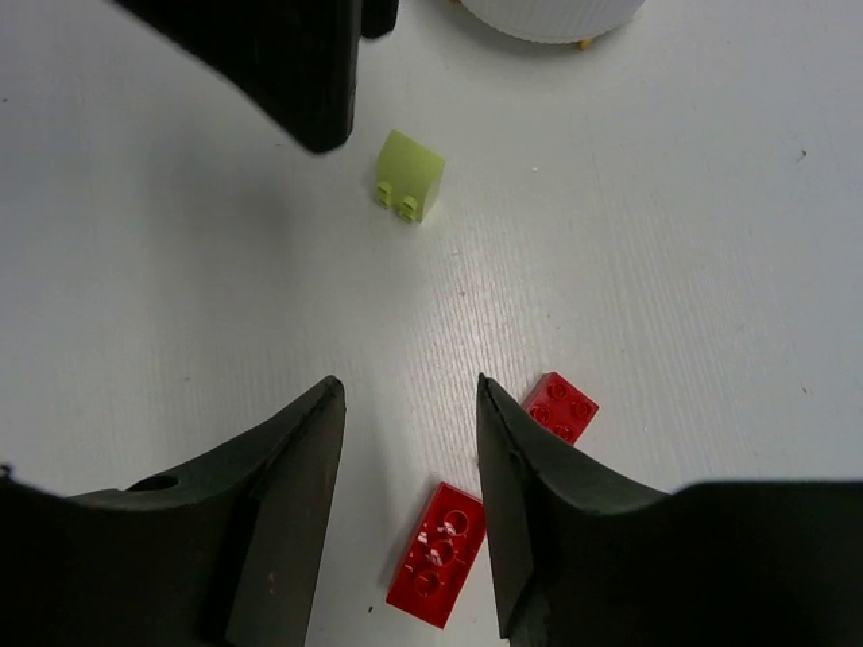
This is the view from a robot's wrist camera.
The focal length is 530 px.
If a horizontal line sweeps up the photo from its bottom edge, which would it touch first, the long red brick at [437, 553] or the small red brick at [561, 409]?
the long red brick
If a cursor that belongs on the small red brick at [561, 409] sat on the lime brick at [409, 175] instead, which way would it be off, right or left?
left
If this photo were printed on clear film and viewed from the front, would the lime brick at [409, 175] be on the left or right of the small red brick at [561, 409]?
left
